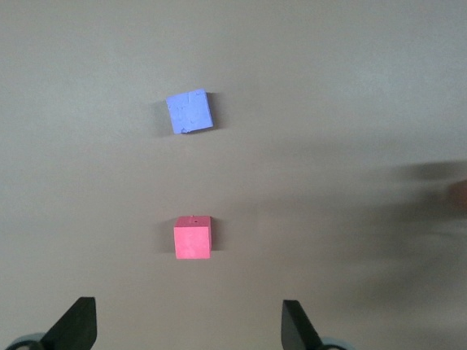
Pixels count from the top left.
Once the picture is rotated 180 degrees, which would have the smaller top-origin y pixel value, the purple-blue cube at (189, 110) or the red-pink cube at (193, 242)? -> the red-pink cube
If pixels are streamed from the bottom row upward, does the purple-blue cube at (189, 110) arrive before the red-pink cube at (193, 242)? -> no
